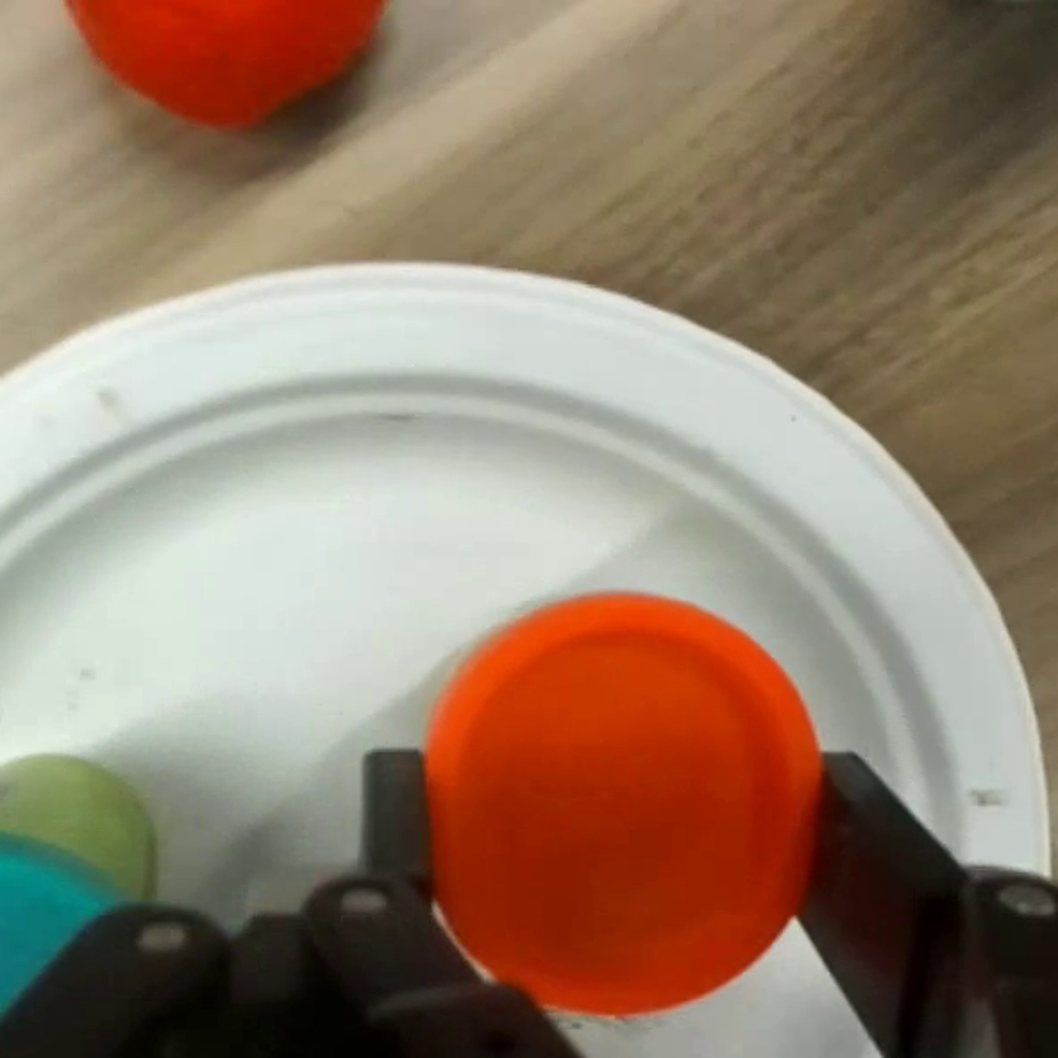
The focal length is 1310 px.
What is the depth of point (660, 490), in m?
0.210
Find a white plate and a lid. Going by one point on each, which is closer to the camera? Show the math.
White plate: at (168, 574), depth ~ 21.3 cm
Lid: at (622, 738), depth ~ 15.8 cm
Compare the depths: 15.8 < 21.3
Closer: lid
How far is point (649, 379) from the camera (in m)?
0.192
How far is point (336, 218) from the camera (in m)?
0.201
